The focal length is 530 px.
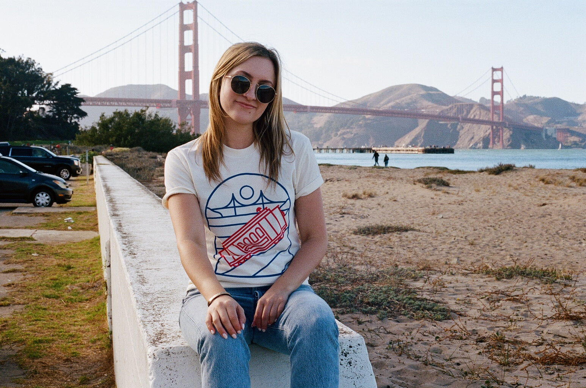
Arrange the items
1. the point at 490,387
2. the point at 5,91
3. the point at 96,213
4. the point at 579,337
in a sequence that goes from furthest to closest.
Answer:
the point at 5,91 → the point at 96,213 → the point at 579,337 → the point at 490,387

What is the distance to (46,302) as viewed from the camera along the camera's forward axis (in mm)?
4191

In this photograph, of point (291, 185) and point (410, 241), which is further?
point (410, 241)

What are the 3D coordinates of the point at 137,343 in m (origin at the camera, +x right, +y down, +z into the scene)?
(-0.47, 0.45, 1.61)

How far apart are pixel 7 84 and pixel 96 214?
133ft

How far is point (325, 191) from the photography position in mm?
16500

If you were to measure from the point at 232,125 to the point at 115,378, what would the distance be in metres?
1.75

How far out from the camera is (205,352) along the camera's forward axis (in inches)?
53.2

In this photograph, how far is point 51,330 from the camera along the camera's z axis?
3586 mm

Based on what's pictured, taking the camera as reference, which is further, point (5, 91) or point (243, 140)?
point (5, 91)

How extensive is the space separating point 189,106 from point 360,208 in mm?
42491

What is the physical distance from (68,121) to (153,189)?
42.7 m

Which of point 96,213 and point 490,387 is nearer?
point 490,387

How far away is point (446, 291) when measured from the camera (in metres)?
4.67

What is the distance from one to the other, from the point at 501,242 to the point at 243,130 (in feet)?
22.3

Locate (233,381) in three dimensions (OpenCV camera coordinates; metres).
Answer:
(-0.15, 0.46, 1.32)

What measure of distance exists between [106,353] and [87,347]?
166 millimetres

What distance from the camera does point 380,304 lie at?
420cm

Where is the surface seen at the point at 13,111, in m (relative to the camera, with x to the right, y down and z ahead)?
(-22.38, -6.63, 42.81)

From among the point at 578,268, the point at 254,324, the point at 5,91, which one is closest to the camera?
the point at 254,324

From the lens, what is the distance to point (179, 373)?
140 centimetres

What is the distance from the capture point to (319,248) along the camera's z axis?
1.71 meters

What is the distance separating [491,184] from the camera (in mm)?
18391
